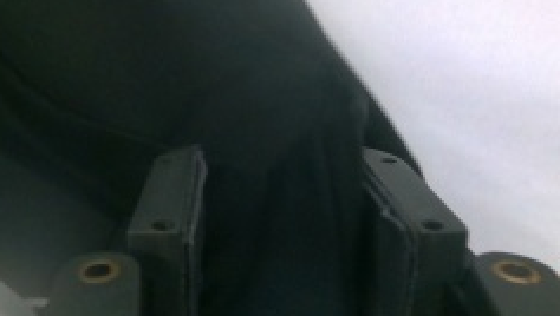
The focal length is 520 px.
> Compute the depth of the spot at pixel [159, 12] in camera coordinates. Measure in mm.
roughly 158 mm
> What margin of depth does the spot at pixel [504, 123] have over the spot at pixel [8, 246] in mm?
roughly 37 mm
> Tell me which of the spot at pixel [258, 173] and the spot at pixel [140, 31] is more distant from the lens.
the spot at pixel [140, 31]
